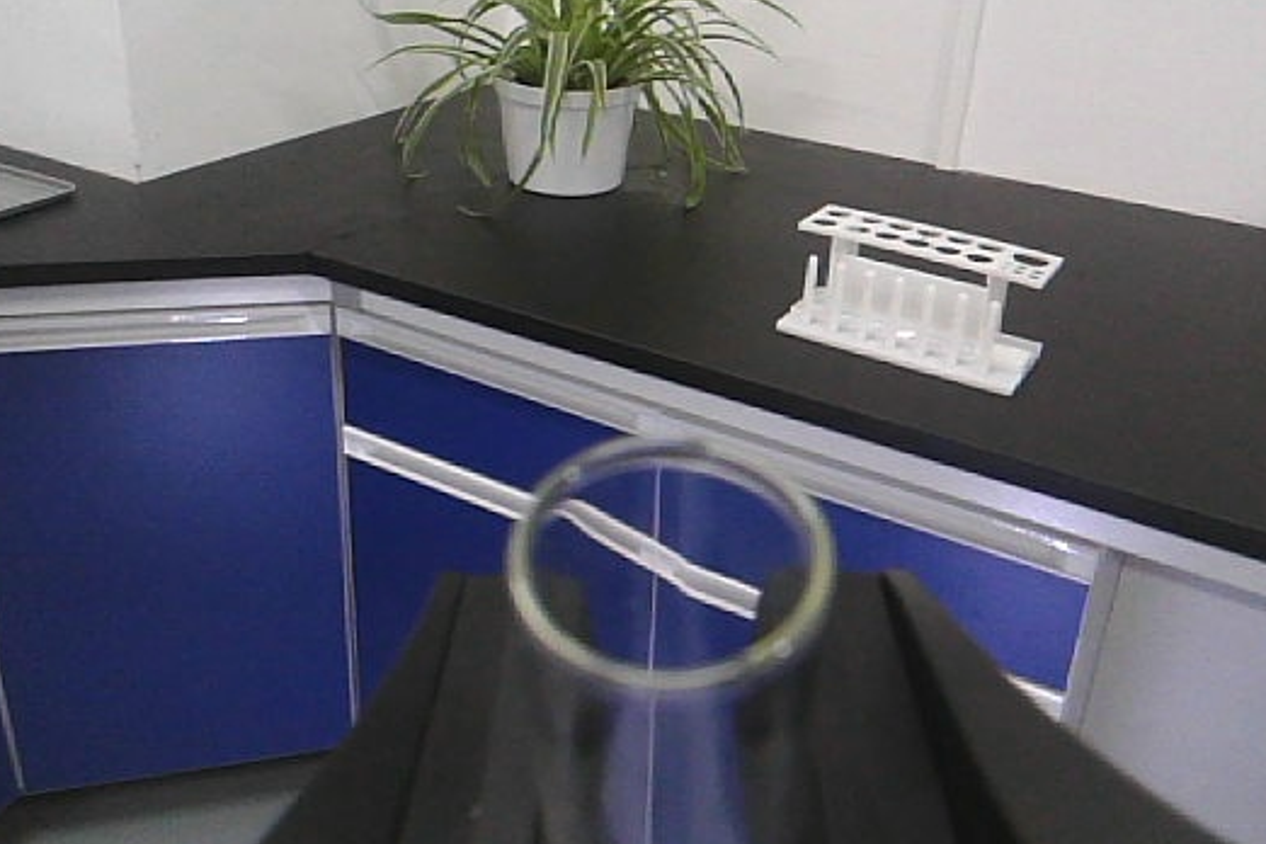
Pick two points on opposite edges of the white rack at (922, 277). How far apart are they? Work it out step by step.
Real size ≈ 12.5 cm
Endpoints: (900, 364), (935, 227)
Apparent size = √((935 − 900)² + (364 − 227)²) = 141 px
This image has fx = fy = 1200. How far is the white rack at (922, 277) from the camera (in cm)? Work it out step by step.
Depth = focal length × real size ÷ apparent size = 1200 × 12.5 ÷ 141 = 106.4 cm
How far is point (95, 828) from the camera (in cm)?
146.0
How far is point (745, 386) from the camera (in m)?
1.01
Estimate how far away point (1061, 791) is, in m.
0.08
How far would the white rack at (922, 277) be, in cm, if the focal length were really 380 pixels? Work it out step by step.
Depth = focal length × real size ÷ apparent size = 380 × 12.5 ÷ 141 = 33.7 cm
